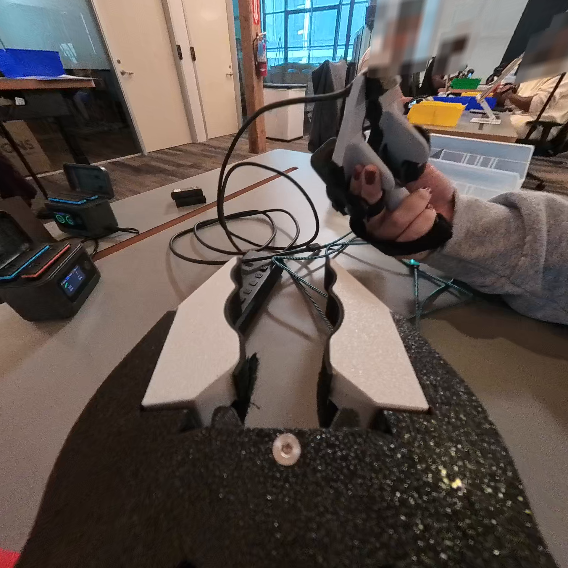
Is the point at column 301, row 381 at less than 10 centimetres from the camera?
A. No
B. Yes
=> A.
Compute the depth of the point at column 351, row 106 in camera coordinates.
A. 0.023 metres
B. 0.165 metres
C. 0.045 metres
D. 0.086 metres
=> B.
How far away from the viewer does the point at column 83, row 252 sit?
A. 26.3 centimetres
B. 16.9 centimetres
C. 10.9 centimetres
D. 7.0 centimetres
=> A.
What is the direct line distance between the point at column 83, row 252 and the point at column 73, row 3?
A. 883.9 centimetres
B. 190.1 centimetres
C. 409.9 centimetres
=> C.
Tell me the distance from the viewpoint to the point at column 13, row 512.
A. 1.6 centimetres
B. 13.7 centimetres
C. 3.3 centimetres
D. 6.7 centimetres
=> B.
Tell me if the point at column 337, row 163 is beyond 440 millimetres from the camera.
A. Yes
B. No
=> B.
